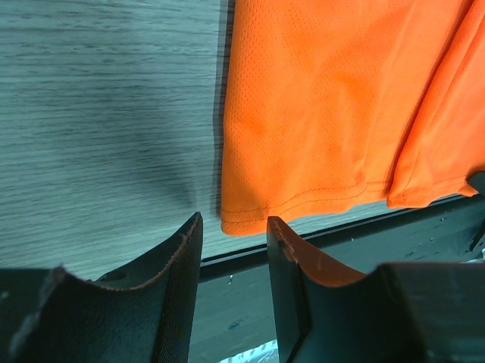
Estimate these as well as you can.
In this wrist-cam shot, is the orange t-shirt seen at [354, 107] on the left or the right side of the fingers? Hmm, right.
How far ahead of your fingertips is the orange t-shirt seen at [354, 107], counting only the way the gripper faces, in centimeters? I'd say 5.0 cm.
